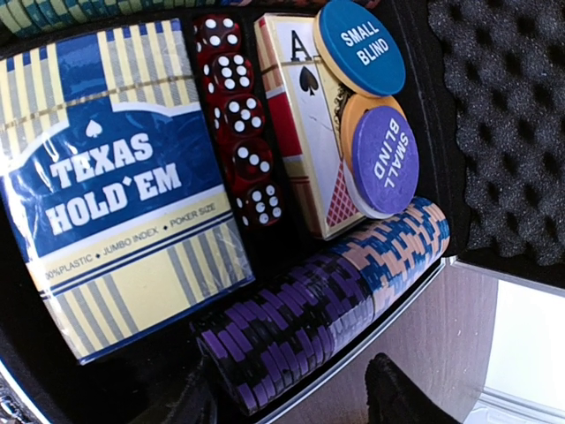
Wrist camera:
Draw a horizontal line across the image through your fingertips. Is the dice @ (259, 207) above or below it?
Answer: In the image, the dice @ (259, 207) is above the fingertips.
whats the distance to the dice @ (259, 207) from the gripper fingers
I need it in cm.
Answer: It's 5.8 cm.
